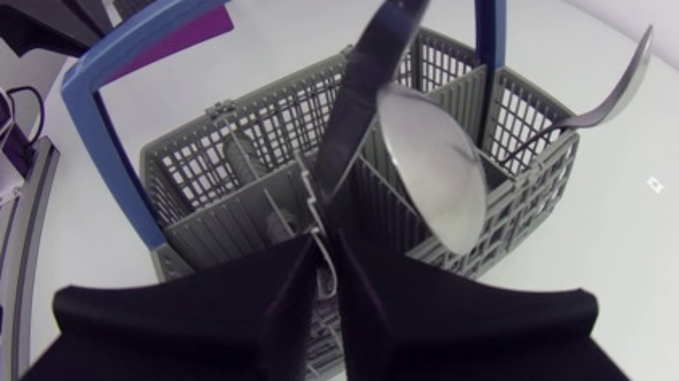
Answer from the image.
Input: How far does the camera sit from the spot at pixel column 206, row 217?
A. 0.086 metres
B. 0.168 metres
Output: B
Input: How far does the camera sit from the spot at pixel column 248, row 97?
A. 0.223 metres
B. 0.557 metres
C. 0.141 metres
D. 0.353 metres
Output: A
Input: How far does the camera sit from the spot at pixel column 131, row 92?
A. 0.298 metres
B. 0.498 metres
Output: B
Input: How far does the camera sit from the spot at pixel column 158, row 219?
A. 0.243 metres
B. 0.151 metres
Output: B
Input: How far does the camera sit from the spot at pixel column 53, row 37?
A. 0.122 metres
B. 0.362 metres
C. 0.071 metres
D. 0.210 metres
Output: A
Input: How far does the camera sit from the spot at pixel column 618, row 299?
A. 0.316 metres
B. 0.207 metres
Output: B
